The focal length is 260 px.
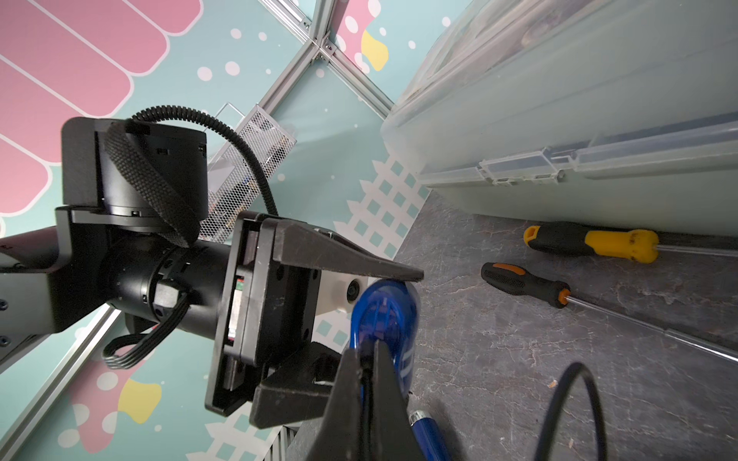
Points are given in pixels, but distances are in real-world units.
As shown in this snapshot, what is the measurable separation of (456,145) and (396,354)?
0.797 feet

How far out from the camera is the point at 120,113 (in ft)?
1.659

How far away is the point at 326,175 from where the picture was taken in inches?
25.20

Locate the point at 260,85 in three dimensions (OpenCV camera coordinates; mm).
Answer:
(-234, -295, 590)

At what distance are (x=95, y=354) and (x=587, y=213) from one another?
79.7cm

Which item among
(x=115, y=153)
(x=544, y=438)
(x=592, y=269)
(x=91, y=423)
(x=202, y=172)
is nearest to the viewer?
(x=115, y=153)

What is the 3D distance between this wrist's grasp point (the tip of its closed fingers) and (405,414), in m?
0.032

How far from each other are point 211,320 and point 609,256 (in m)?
0.342

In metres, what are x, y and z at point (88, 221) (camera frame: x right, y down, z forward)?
(-0.163, -0.001, 0.153)

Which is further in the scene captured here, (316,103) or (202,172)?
(316,103)

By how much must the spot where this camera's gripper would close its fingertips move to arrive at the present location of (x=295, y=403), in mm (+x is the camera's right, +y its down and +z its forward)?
(-34, 33, 33)

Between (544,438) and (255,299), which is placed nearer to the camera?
(255,299)

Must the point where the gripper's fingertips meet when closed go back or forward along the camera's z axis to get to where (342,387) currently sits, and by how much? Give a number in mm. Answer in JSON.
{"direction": "back", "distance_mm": 21}

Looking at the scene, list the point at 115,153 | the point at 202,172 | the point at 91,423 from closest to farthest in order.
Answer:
the point at 115,153 → the point at 202,172 → the point at 91,423

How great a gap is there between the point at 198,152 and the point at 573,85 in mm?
247

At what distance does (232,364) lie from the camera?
0.448 feet

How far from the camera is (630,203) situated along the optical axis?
0.694ft

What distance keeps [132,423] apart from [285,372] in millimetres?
617

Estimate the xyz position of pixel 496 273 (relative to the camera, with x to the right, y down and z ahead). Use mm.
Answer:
(159, 56, 306)

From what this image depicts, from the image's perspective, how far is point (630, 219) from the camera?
0.750 feet

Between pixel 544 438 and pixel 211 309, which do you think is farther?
pixel 544 438

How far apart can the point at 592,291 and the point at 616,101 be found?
16.9 centimetres

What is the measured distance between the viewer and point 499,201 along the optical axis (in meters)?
0.334

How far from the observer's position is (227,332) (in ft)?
0.448

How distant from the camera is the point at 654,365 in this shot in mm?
187

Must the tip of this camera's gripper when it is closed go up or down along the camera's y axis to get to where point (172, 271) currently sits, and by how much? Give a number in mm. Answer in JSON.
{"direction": "up", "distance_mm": 23}

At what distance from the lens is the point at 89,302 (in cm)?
16.0
